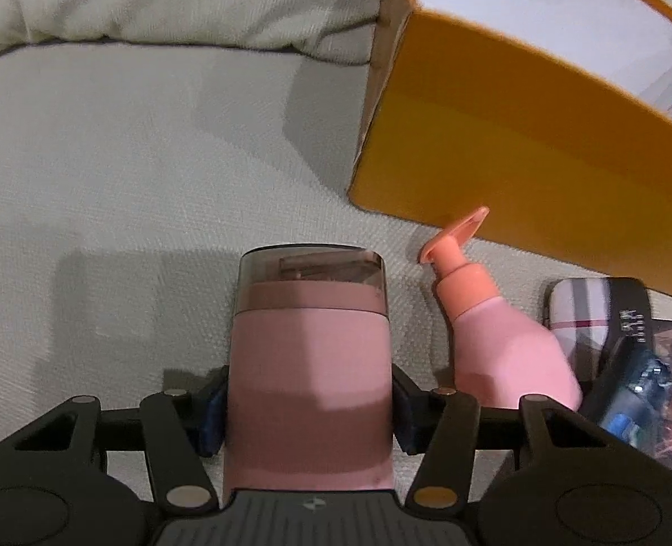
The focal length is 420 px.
How much distance separates the camera from the point at (x=635, y=335) in centimetres? Answer in a sentence. The point at (x=635, y=335) appears at a camera distance of 16.9 centimetres.
Depth to the point at (x=219, y=275), please. I need it in centimetres. Answer in a sentence. The photo places the point at (x=219, y=275) at a depth of 19.4 centimetres.
Is the distance from the camera to the point at (x=528, y=331) smaller than the distance from the camera to the point at (x=512, y=231)? Yes
How far does the camera sit from the point at (x=320, y=536) in centimetres? Tell me briefly. The depth of the point at (x=320, y=536) is 5.2 centimetres.
Depth-wise, which is further back, the point at (x=100, y=34) or the point at (x=228, y=427)? Answer in a sentence. Of the pair the point at (x=100, y=34) and the point at (x=228, y=427), the one farther out is the point at (x=100, y=34).
